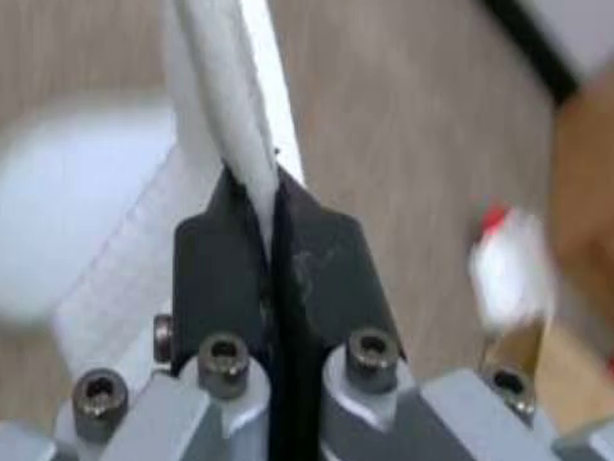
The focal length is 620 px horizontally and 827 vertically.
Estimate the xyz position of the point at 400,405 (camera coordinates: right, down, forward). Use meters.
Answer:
(0.012, 0.017, 0.086)

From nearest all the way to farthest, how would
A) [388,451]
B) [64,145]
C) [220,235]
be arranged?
[388,451]
[220,235]
[64,145]

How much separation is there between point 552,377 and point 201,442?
1.999 ft

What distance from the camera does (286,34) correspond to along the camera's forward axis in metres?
0.685

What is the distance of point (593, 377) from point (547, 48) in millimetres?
530

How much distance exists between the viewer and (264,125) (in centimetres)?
12.7

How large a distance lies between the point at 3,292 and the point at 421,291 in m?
0.443

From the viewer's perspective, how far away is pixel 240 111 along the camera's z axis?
4.99 inches

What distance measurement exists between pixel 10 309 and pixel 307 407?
0.305 metres

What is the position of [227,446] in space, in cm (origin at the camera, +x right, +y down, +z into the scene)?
(-1.1, 2.2, 8.5)

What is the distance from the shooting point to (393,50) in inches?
32.45

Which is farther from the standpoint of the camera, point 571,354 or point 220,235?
point 571,354

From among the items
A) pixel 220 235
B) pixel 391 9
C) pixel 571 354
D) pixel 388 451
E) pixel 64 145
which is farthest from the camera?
pixel 391 9

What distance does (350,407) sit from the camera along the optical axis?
8.9 centimetres

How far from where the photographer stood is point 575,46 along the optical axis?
1.042 meters

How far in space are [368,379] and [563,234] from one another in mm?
843

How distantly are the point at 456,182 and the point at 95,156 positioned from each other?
531mm

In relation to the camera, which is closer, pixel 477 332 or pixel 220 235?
pixel 220 235

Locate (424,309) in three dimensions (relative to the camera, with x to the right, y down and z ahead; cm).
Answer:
(11.6, 6.0, 66.4)

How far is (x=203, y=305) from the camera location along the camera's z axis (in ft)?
0.330

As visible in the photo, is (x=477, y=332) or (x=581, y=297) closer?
(x=477, y=332)

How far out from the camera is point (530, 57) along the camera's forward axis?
41.98 inches

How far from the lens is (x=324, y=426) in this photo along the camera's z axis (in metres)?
0.094
